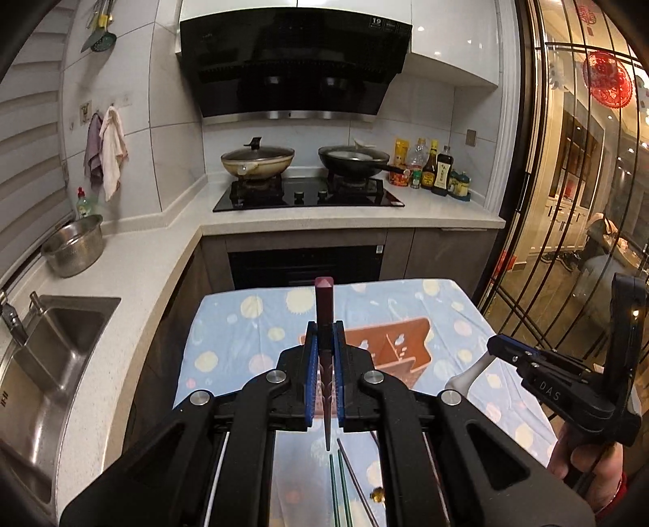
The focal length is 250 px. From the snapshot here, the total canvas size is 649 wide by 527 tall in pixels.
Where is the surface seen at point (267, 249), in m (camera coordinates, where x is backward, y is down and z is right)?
(-0.872, -0.050, -0.205)

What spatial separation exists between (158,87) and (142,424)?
94.7cm

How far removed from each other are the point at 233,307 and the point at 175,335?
7.97 inches

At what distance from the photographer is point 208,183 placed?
3.935 feet

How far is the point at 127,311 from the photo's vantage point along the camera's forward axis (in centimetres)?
40.5

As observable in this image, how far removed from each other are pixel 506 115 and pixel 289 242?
1.164 m

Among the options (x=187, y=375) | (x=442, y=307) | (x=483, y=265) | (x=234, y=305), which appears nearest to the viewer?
(x=187, y=375)

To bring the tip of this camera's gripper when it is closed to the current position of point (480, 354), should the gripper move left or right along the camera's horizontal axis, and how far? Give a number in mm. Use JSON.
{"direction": "right", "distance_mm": 337}

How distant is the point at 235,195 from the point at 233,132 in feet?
1.462

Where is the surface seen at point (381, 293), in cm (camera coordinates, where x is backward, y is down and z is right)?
(-58.7, 7.3, 13.5)

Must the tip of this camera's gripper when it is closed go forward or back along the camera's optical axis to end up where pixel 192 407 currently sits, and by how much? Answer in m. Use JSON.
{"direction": "back", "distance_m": 0.082}

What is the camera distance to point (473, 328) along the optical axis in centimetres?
50.5

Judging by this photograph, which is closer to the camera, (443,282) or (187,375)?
(187,375)

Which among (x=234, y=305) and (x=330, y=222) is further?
(x=330, y=222)

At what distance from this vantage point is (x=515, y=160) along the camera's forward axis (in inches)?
33.51

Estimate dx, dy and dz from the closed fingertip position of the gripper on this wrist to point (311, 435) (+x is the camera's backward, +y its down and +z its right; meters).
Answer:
(-0.180, 0.224, -0.020)

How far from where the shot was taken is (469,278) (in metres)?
1.158

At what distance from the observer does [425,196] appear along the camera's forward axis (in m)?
1.133

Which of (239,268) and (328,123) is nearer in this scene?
(239,268)

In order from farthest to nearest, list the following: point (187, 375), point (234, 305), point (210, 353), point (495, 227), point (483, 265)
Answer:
point (483, 265) → point (495, 227) → point (234, 305) → point (210, 353) → point (187, 375)

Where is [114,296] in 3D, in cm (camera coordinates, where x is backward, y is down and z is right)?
(-43.7, 7.9, -50.6)

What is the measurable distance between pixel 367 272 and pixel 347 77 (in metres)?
0.897

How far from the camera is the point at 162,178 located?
2.300 feet

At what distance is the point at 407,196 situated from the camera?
1105 mm

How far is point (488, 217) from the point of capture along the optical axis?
0.978 metres

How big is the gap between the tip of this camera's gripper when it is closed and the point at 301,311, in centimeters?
40.9

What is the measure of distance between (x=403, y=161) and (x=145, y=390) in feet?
4.933
